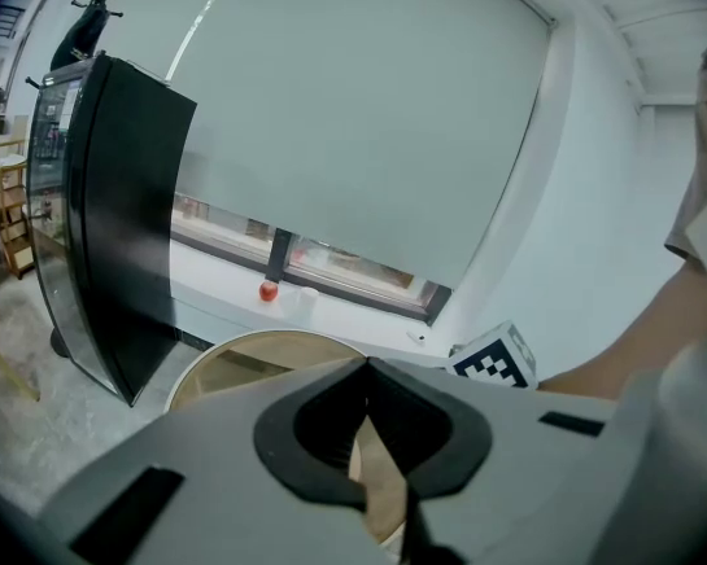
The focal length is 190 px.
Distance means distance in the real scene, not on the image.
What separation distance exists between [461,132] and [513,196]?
408 millimetres

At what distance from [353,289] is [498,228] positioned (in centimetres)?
83.8

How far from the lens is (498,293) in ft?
2.515

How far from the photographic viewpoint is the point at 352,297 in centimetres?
108.6

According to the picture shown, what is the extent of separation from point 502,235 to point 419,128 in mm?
633

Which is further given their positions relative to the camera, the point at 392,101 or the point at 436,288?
the point at 436,288

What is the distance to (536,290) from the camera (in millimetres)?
771

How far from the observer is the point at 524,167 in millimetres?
664

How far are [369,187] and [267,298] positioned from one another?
0.646 meters

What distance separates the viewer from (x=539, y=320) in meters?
0.790

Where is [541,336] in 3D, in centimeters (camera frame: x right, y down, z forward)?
(101.5, 32.5, 79.8)

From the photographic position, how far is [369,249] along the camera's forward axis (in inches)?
34.37

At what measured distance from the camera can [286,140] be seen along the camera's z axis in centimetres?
65.9

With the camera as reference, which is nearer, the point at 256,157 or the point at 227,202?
the point at 256,157

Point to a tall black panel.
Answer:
(108, 218)

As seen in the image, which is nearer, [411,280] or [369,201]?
[369,201]

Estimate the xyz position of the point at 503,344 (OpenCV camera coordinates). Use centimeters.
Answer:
(13.7, 6.0, 15.0)

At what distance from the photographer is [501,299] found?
0.783 m
